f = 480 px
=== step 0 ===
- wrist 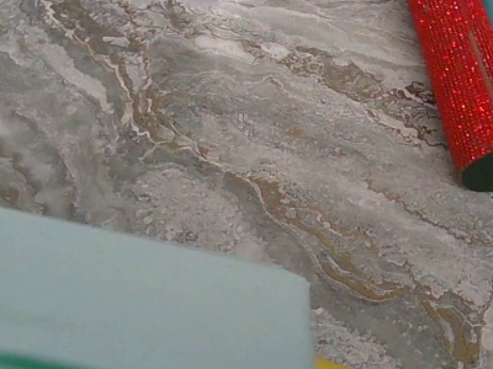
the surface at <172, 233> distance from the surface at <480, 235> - 14 centimetres
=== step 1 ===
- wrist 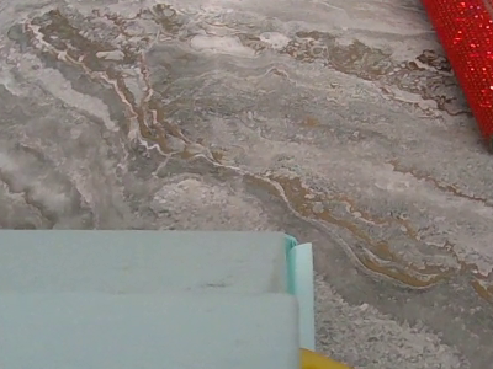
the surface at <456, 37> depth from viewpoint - 23 centimetres
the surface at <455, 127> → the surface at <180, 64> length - 15 centimetres
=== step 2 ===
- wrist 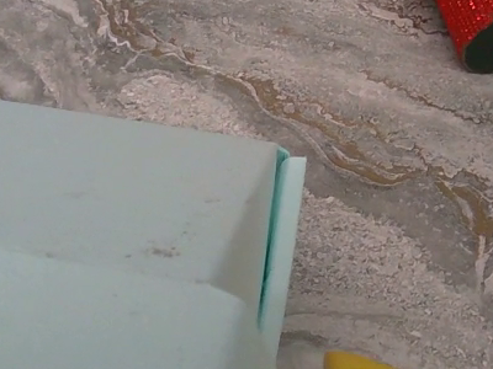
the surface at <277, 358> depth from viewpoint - 15 centimetres
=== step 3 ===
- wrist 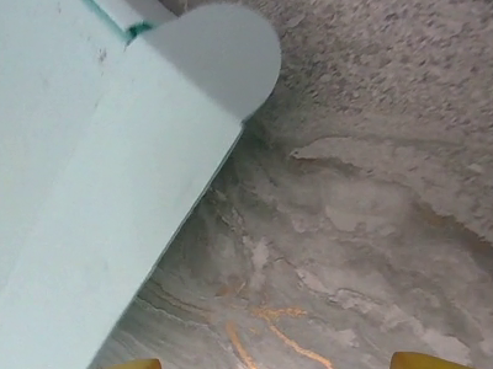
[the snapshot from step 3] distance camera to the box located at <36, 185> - 15 centimetres
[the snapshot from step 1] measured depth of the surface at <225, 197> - 22 centimetres
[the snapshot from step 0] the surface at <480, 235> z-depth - 22 centimetres
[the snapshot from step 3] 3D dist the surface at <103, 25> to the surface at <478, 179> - 10 centimetres
